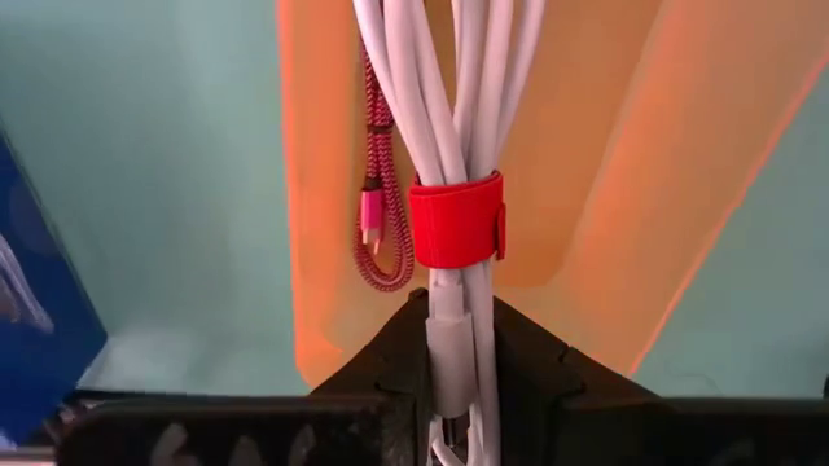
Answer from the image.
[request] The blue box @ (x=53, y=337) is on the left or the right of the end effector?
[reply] left
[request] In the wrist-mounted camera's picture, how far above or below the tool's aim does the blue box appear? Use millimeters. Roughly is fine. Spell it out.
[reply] seventy-six millimetres down
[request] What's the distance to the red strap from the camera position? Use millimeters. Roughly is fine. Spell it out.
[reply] seventy-seven millimetres
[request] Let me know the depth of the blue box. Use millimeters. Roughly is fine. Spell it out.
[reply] two hundred thirty millimetres
